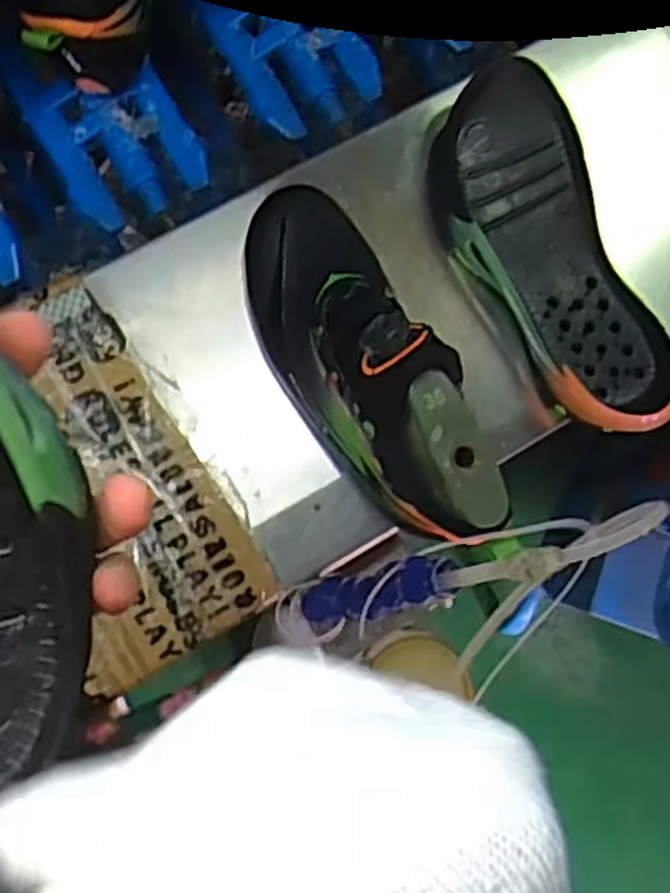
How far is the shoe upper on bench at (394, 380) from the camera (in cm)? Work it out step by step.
Edges: (256, 209), (486, 534)
Actual size: about 22.9 cm
Apparent size = sqrt((486 - 256)^2 + (534 - 209)^2) = 398 px
Focal length: about 860 px
Depth = focal length * actual size / apparent size = 860 * 22.9 / 398 = 49.5 cm
